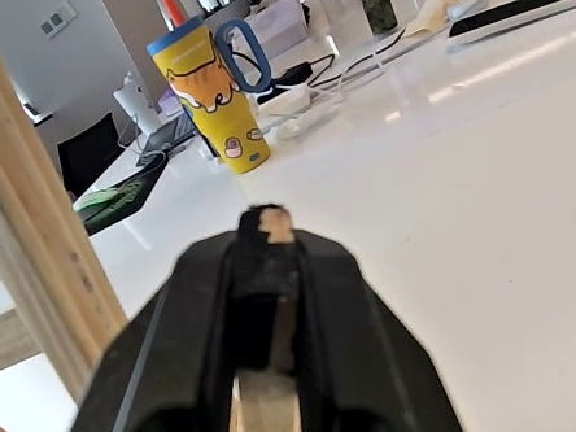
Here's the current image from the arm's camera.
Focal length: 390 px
camera depth of pixel column 476, row 59 (centimeters) = 50
lens-to-pixel column 532, row 65 distance (centimeters) = 42
deeper object, pixel column 199, row 55 vs pixel column 563, row 353 = pixel column 199, row 55
